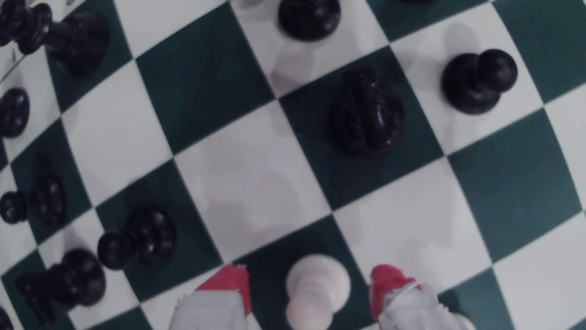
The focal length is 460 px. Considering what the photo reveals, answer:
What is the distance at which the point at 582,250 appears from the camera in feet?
0.398

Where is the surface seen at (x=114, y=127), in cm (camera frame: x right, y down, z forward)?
(-6.2, -1.3, 14.3)

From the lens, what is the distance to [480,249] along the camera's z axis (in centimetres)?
12.7

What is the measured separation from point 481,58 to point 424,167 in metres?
0.041

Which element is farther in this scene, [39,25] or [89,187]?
[89,187]

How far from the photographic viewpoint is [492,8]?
12.5 centimetres

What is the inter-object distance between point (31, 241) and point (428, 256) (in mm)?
150

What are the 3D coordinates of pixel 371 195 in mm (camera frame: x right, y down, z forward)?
(23, 9, 131)

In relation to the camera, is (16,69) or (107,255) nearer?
(107,255)

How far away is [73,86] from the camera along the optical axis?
14.6cm

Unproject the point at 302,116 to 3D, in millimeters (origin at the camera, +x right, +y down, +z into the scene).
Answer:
(3, -14, 134)

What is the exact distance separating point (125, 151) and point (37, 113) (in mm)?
49

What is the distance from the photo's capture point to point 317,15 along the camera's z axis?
0.123 m

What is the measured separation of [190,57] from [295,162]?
0.049 m

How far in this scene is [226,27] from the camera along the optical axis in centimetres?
13.7

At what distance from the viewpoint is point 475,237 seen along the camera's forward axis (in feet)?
0.417

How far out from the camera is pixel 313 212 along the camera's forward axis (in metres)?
0.134

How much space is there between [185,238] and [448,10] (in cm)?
11.0

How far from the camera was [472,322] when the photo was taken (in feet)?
0.418
